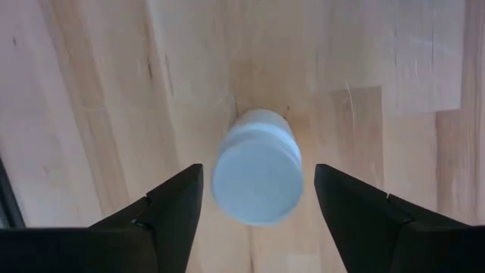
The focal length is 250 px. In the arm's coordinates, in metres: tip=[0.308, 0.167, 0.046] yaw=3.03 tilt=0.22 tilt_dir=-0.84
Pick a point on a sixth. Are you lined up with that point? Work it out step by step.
Sixth: pixel (256, 167)
Spot straight below the gripper: (265, 177)
Gap right in the image ≈ -0.002 m
Gap up in the image ≈ 0.010 m
Image right, in the arm's axes = (cos(yaw), sin(yaw)) = (cos(3.03), sin(3.03)) = (-0.994, 0.111)
Image up, in the arm's axes = (-sin(yaw), cos(yaw)) = (-0.111, -0.994)
Move = gap right × image right + gap up × image up = -0.002 × (-0.994, 0.111) + 0.010 × (-0.111, -0.994) = (0.001, -0.010) m
Target = tip + move = (0.308, 0.167) + (0.001, -0.010) = (0.309, 0.157) m
Length of the move = √(0.001² + (-0.010)²) = 0.010 m
Lined up (within 0.02 m)? 0.010 < 0.02, so yes
